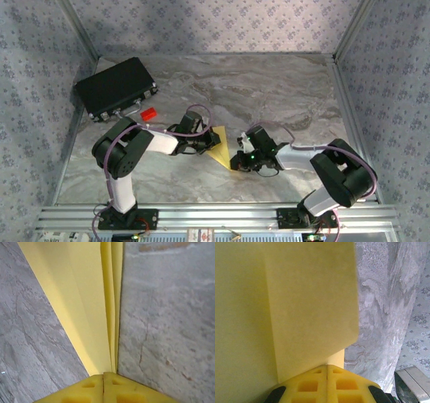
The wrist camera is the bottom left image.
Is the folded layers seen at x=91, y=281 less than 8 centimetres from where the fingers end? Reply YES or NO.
YES
